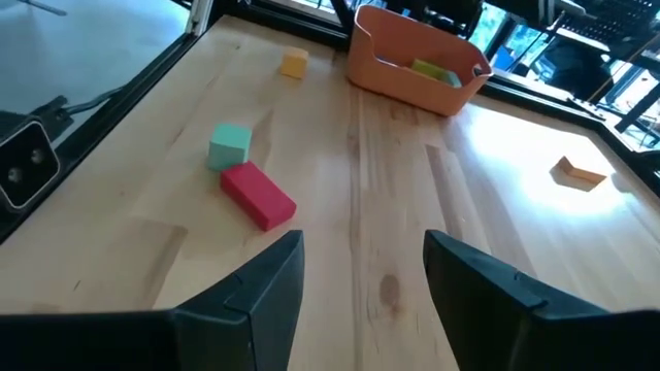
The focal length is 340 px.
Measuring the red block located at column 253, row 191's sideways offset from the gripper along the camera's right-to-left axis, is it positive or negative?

positive

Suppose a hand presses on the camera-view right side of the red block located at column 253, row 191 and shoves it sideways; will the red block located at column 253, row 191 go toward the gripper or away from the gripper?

away from the gripper

